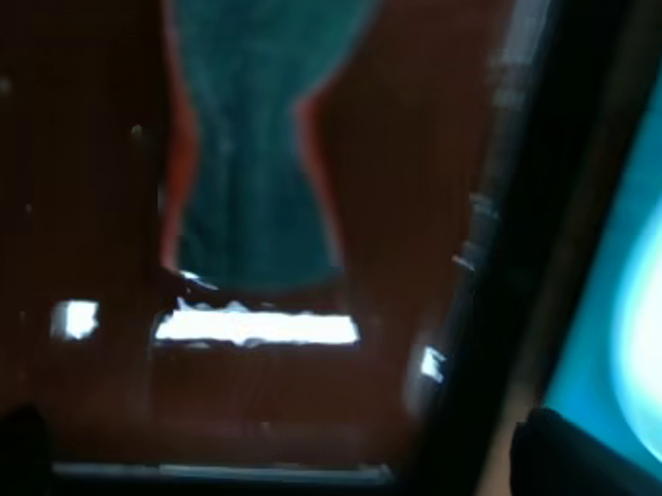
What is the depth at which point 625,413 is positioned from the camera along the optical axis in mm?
251

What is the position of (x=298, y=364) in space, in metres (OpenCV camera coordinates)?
(-0.012, 0.040, 0.222)

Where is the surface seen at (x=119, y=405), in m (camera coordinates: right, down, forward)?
(-0.074, 0.055, 0.218)

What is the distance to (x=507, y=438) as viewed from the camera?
0.838 ft

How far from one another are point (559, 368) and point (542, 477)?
6.12 inches

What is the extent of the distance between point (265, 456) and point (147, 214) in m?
0.105

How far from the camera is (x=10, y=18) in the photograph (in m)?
0.158

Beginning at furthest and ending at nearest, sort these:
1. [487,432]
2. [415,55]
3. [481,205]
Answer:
[487,432] → [481,205] → [415,55]

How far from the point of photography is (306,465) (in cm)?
24.3

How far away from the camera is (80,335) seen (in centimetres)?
20.3

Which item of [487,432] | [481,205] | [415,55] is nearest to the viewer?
[415,55]

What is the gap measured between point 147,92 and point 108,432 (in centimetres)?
12.3

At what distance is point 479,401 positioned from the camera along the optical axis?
22.9 centimetres

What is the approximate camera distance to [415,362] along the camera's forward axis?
229 mm

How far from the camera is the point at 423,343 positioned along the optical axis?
22.6 centimetres

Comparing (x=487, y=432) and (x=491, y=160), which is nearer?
(x=491, y=160)

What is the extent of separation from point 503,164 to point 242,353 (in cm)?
10.5

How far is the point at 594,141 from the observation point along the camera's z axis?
0.201m

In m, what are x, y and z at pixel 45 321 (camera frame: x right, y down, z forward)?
(-0.092, 0.024, 0.199)

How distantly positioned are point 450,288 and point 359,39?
90mm

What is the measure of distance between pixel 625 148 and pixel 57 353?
195 millimetres

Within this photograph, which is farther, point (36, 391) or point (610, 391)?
point (610, 391)
